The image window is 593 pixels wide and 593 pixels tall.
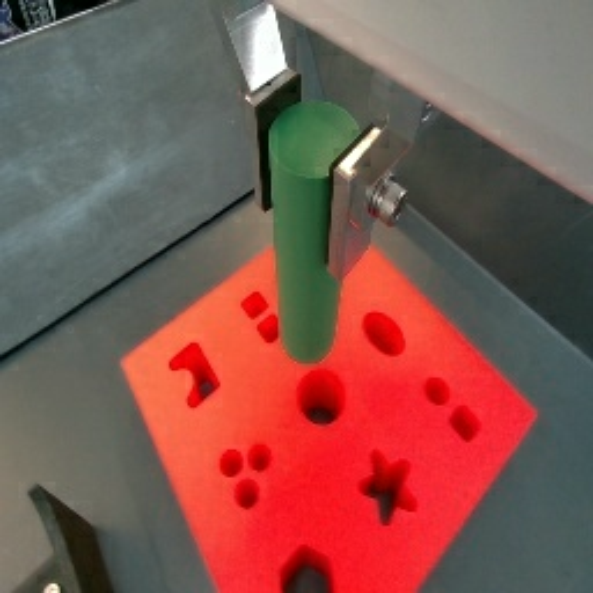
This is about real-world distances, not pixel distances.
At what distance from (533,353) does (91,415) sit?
1.361ft

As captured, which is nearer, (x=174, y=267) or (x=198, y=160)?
(x=174, y=267)

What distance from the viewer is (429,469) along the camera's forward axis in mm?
245

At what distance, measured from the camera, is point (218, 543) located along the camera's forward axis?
0.741ft

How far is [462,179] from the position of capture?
382 mm

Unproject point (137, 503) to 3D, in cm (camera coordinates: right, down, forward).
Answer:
(-12.2, 12.5, 28.7)

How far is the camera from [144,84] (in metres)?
0.417

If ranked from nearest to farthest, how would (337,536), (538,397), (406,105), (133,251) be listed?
(406,105)
(337,536)
(538,397)
(133,251)

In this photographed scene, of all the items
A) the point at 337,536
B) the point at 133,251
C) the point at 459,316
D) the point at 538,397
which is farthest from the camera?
the point at 133,251

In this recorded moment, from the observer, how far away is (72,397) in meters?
0.335

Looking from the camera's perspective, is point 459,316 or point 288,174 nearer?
point 288,174

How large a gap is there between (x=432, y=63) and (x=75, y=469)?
0.344m

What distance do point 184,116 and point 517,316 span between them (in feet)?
1.333

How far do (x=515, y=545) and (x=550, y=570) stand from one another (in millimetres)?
23

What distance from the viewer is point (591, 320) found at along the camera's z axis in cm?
32.4

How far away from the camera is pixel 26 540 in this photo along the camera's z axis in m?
0.276

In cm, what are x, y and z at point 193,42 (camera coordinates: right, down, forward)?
(-11.8, -23.3, 44.0)

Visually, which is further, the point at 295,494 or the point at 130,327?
the point at 130,327

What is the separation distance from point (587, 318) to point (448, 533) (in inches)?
8.73

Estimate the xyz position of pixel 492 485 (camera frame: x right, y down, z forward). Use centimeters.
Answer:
(16.1, 11.3, 28.5)

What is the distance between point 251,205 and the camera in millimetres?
461

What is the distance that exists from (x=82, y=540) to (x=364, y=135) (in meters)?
0.269

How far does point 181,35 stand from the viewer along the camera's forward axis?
43.4 cm
